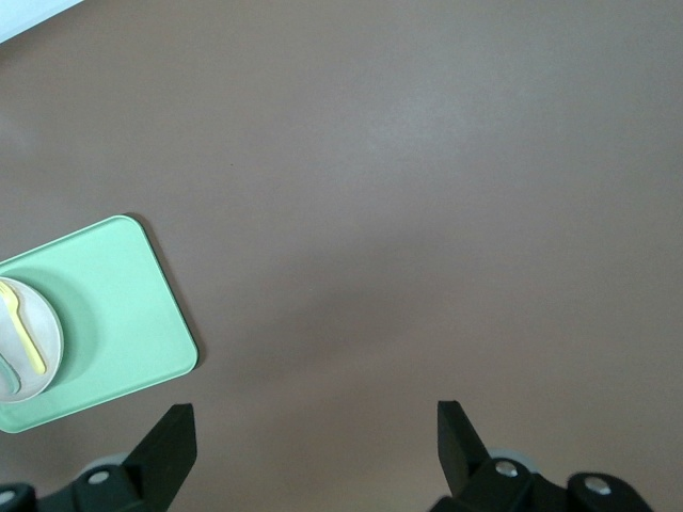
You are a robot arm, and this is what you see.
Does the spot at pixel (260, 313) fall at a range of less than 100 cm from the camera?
yes
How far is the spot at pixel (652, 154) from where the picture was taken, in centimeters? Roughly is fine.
55 cm
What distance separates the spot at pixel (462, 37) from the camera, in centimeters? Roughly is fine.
55 cm
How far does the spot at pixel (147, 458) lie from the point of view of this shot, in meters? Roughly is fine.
0.11 m
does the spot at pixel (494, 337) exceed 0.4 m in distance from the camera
yes
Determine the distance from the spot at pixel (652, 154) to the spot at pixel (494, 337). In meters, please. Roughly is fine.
0.33 m
